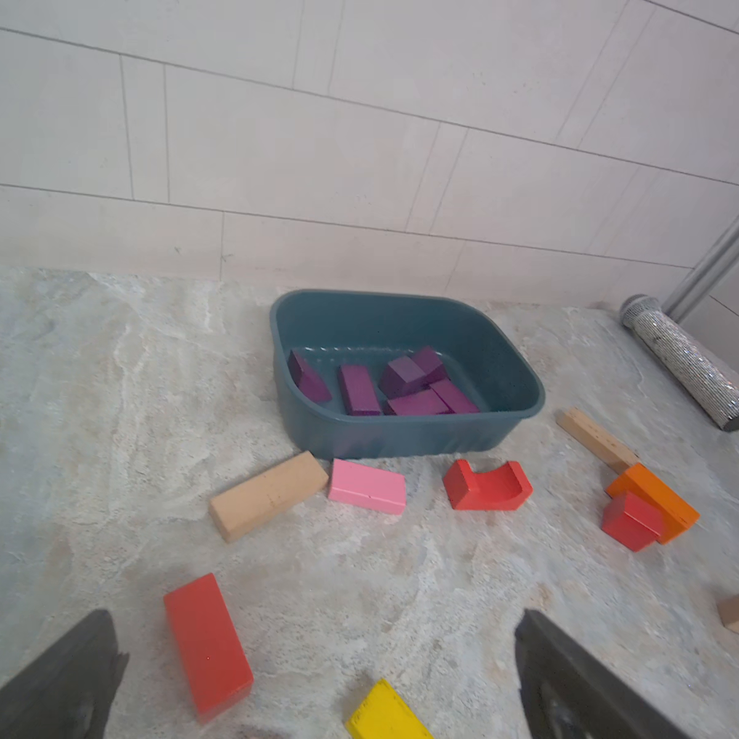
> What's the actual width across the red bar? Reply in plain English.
Just about 3.0 centimetres.
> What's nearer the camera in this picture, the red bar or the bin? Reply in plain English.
The red bar is nearer.
